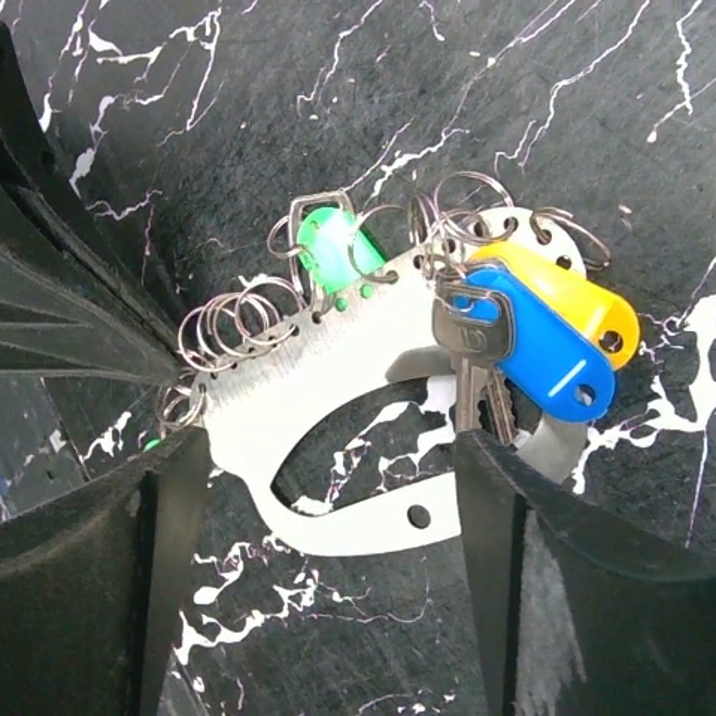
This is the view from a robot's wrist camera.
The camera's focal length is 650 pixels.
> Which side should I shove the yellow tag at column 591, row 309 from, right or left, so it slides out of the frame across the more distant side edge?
Right.
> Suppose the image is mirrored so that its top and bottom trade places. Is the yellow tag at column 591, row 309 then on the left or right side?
Right.
